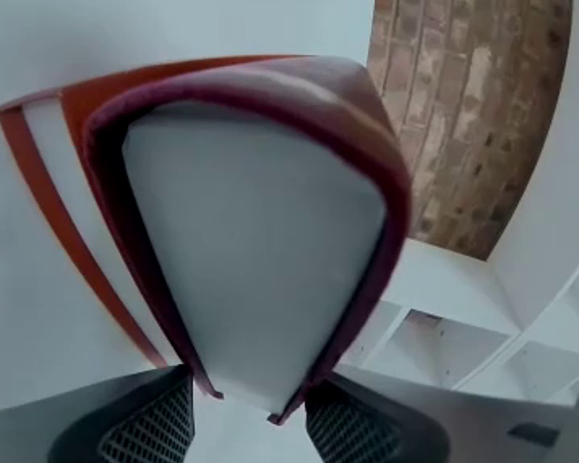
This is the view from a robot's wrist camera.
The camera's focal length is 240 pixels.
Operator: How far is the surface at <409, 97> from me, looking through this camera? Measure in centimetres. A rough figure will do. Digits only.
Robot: 52
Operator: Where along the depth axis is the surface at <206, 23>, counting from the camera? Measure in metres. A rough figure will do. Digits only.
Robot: 0.11
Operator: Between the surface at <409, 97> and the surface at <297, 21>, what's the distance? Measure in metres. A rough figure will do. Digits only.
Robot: 0.40
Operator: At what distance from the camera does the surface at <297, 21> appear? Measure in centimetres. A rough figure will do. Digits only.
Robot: 22
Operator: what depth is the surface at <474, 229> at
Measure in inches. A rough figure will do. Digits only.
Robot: 24
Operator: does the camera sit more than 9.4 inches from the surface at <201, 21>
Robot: No.
